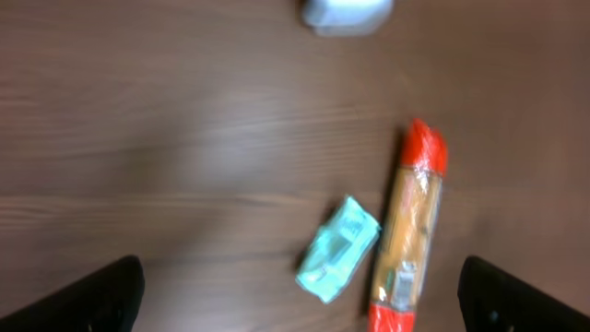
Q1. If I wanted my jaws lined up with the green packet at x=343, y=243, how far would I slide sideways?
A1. Right: 5.6 centimetres.

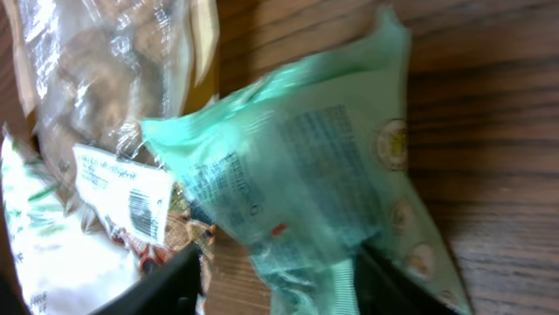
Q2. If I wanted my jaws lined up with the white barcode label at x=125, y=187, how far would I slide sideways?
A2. Left: 6.5 centimetres.

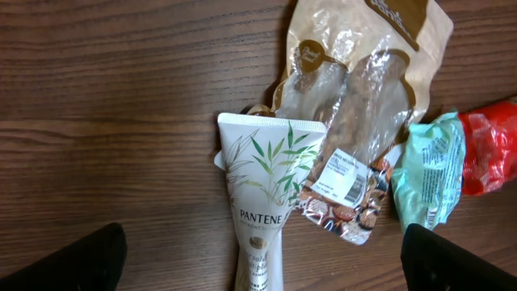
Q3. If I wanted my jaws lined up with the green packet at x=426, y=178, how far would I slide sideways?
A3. Right: 15.3 centimetres.

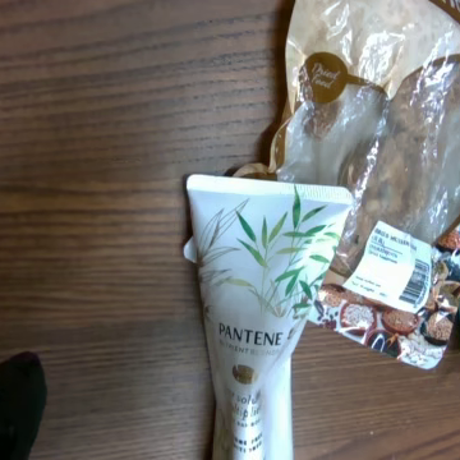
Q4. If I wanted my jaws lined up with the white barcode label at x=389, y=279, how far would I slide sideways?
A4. Right: 7.0 centimetres.

